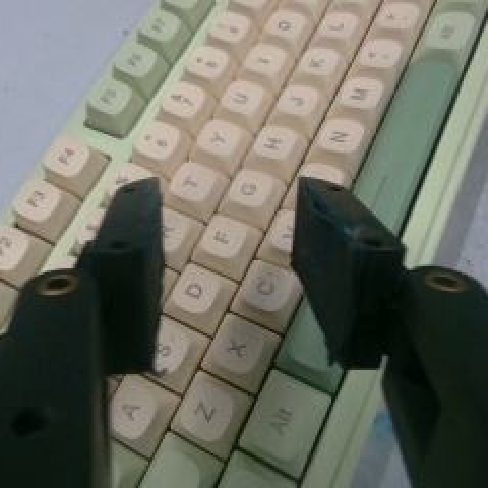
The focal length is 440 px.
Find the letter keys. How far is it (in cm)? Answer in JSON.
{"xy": [222, 238], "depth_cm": 13.7}
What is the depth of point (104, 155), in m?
0.165
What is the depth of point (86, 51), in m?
0.240
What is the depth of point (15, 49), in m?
0.255
